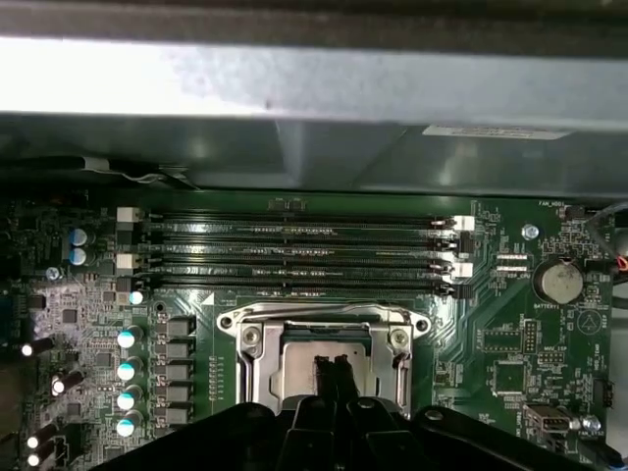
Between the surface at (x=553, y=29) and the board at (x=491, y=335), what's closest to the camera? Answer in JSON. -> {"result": "surface at (x=553, y=29)"}
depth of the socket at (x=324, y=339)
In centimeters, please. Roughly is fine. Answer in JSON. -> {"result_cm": 19}
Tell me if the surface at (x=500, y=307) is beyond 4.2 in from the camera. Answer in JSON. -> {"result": true}
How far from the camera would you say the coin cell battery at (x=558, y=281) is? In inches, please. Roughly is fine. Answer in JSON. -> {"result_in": 7}
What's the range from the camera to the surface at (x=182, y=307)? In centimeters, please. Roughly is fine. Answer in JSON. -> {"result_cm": 19}
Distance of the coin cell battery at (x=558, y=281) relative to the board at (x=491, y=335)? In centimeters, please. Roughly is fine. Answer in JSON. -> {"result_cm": 4}
